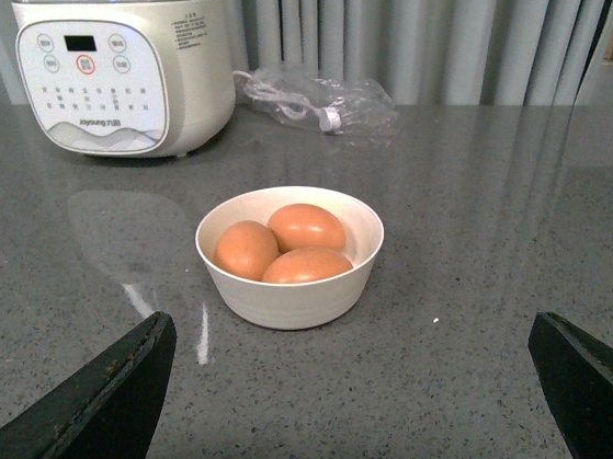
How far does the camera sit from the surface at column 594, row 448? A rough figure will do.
8 centimeters.
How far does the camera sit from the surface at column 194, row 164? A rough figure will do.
48 centimeters.
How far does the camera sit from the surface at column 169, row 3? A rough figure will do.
40 centimeters.
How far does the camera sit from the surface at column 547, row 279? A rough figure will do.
30 centimeters.
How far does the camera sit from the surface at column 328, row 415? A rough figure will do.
21 centimeters.
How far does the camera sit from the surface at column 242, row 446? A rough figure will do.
20 centimeters.
